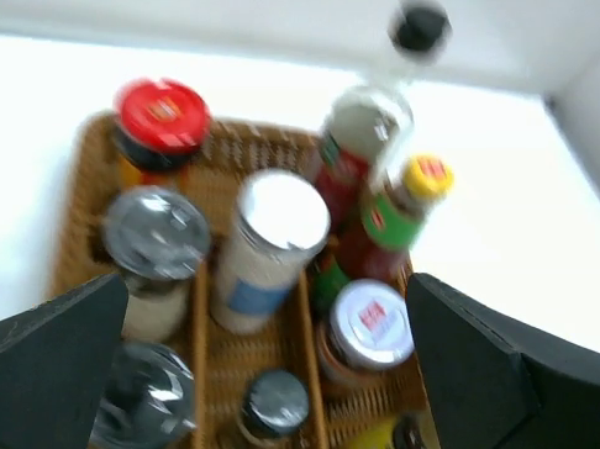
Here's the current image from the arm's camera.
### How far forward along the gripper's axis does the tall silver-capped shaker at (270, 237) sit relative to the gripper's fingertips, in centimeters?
10.3 centimeters.

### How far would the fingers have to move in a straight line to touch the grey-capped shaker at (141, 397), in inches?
5.9 inches.

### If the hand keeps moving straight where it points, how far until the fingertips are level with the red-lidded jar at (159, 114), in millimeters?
202 millimeters.

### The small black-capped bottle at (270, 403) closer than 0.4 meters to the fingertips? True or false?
True.

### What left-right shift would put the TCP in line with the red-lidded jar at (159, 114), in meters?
Left 0.081 meters.

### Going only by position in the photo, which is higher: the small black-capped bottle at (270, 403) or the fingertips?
The fingertips.

